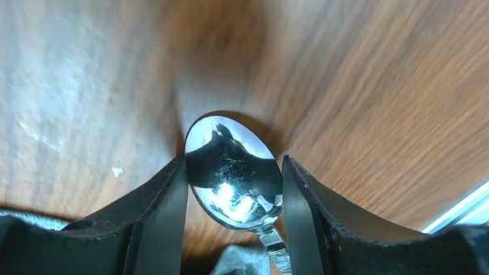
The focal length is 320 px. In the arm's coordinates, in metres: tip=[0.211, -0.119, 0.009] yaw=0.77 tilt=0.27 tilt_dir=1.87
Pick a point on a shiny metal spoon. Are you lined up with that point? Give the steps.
Shiny metal spoon: pixel (233, 170)
Where the gripper would land: (235, 164)
Gap right in the image: about -0.002 m
Gap up in the image: about 0.001 m
Image right, in the arm's axes = (cos(yaw), sin(yaw)) = (cos(0.77), sin(0.77)) = (0.718, 0.696)
Image up, in the arm's axes = (-sin(yaw), cos(yaw)) = (-0.696, 0.718)
Move = gap right * image right + gap up * image up = -0.002 * (0.718, 0.696) + 0.001 * (-0.696, 0.718) = (-0.002, -0.001) m
New position = tip + move = (0.211, -0.119) + (-0.002, -0.001) = (0.209, -0.120) m
Distance to move = sqrt((-0.002)^2 + (-0.001)^2) = 0.002 m
Lined up (within 0.02 m)? 0.002 < 0.02, so yes
